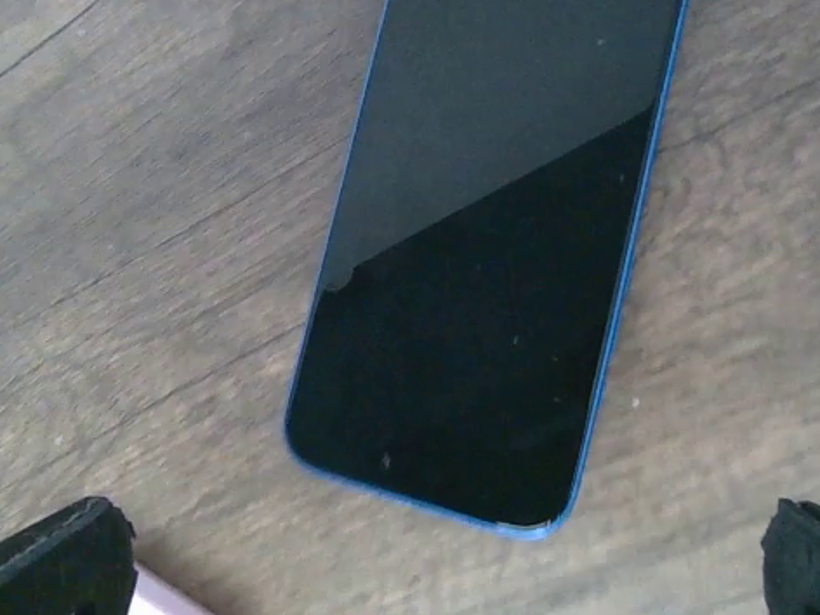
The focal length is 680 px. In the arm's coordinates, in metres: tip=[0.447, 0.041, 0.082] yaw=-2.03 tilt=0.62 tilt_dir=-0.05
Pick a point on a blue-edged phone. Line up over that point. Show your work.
Blue-edged phone: at (490, 214)
Where the gripper would land: (516, 487)
Gap right in the picture ≈ -0.006 m
Gap up in the picture ≈ 0.062 m
Picture right, in the arm's axes = (cos(yaw), sin(yaw)) = (cos(-2.03), sin(-2.03)) = (-0.443, -0.896)
Picture up, in the arm's axes = (-sin(yaw), cos(yaw)) = (0.896, -0.443)
Move = gap right × picture right + gap up × picture up = -0.006 × (-0.443, -0.896) + 0.062 × (0.896, -0.443) = (0.058, -0.022) m
New position = tip + move = (0.447, 0.041) + (0.058, -0.022) = (0.505, 0.019) m
Distance to move = √(0.058² + (-0.022)²) = 0.062 m
Already lined up (within 0.02 m)? 0.062 ≥ 0.02, so no
